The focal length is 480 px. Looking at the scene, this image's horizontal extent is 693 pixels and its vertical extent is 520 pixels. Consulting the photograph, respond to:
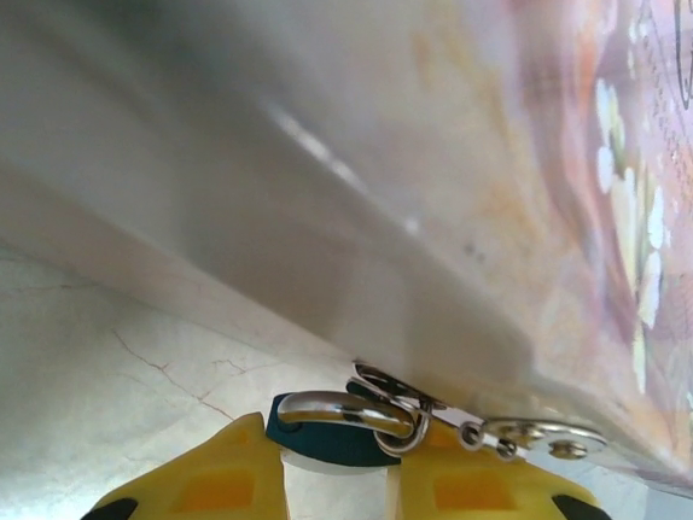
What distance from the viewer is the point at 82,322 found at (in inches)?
4.07

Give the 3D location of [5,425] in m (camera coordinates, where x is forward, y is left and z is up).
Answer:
(0.094, 0.070, -0.034)

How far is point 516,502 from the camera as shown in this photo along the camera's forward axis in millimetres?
62

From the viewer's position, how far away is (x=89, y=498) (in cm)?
10.7

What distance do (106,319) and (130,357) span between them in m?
0.011

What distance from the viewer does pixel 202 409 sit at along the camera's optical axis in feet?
0.412

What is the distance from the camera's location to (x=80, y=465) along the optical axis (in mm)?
105

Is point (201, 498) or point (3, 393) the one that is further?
point (3, 393)

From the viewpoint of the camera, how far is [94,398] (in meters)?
0.106

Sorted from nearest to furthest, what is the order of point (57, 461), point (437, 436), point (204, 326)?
point (437, 436)
point (57, 461)
point (204, 326)

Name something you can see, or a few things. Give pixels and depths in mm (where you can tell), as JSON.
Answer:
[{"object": "padlock", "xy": [321, 444], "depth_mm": 80}, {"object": "metal hasp", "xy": [526, 436]}, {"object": "silvery shackle", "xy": [343, 410]}]

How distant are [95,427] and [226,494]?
54mm

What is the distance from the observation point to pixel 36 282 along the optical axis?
0.097 meters

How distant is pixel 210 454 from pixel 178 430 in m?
0.054

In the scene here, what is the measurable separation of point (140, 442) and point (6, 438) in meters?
0.029

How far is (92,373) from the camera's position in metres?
0.105

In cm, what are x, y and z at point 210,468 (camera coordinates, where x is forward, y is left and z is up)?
(7.0, 2.0, -3.1)

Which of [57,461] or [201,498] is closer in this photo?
[201,498]
